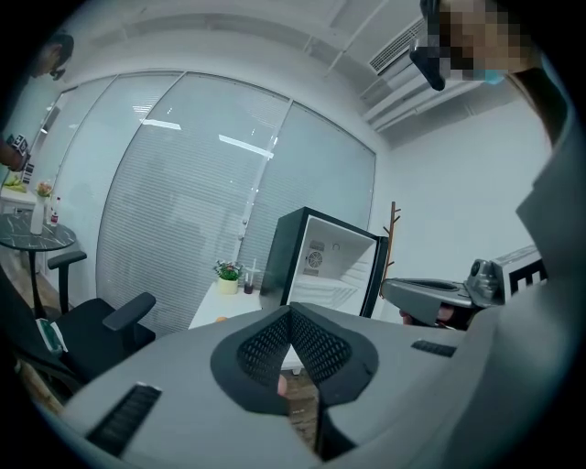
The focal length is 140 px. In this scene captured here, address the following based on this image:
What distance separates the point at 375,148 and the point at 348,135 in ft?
1.389

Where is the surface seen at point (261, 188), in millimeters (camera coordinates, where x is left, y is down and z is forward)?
(215, -318, 904)

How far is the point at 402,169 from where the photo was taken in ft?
4.191

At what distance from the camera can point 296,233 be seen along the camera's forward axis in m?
0.462

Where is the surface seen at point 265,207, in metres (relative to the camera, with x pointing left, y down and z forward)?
(0.183, -0.185, 0.918)

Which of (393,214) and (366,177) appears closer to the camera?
(393,214)

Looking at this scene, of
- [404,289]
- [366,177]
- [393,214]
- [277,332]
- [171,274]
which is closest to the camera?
[277,332]

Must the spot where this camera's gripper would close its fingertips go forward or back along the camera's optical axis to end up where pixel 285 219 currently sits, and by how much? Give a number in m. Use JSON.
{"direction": "forward", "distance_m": 0.525}

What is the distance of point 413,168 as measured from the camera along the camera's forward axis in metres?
1.159

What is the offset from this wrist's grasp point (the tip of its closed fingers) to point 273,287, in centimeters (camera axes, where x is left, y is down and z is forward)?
(8.6, 15.8, 42.1)

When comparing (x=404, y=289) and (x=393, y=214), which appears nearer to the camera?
(x=404, y=289)

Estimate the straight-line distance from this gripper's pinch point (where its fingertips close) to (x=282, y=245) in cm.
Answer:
45.6

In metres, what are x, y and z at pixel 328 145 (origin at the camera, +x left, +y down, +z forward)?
(-0.320, -0.810, 1.100)

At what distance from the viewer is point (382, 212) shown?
4.344ft

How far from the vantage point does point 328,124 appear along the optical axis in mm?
1107

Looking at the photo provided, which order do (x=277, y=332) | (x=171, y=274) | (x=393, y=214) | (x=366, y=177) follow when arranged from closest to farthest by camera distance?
1. (x=277, y=332)
2. (x=171, y=274)
3. (x=393, y=214)
4. (x=366, y=177)

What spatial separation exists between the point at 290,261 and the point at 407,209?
1446mm

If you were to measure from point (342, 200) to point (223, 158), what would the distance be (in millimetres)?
989

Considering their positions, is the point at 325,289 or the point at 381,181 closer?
the point at 325,289

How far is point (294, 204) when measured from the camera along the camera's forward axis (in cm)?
99.0

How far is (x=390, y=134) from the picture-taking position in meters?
1.462

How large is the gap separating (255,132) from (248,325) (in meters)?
1.182

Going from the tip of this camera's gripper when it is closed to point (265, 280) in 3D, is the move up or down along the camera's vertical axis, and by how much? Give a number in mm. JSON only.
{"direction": "down", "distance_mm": 177}

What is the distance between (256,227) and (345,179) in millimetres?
888

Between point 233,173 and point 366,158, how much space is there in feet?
4.395

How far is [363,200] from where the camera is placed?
1236 millimetres

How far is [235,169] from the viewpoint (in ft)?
2.759
